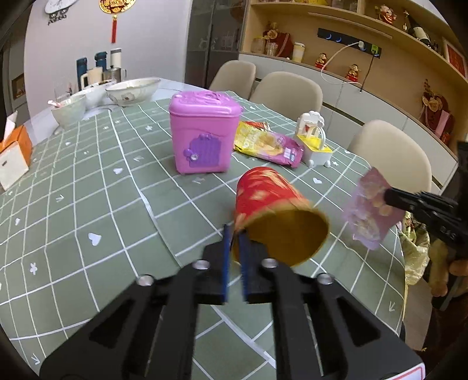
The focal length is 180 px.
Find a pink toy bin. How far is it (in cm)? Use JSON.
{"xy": [204, 117], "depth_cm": 17.2}
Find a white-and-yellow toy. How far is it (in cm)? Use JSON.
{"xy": [311, 135], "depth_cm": 30.5}
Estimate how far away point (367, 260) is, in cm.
15.4
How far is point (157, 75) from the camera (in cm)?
154.9
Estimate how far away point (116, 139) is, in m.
0.269
